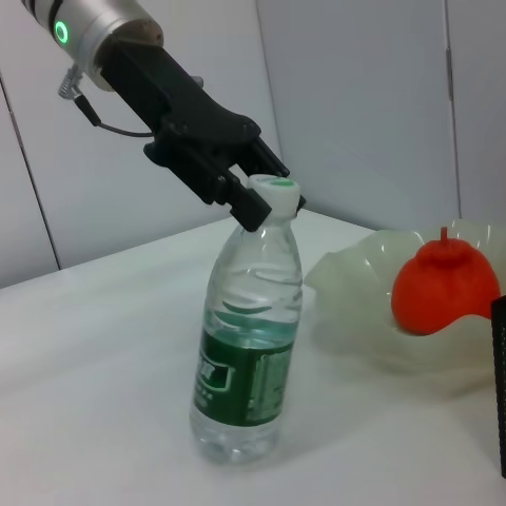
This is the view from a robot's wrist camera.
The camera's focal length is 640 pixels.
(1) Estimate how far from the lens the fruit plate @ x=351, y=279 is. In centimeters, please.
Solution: I'd estimate 58.4 cm.
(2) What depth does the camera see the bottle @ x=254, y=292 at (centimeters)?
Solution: Roughly 37.9 cm.
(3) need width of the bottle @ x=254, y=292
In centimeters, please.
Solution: I'd estimate 5.8 cm.
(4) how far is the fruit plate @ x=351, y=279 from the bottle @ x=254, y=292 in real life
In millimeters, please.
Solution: That's roughly 223 mm.
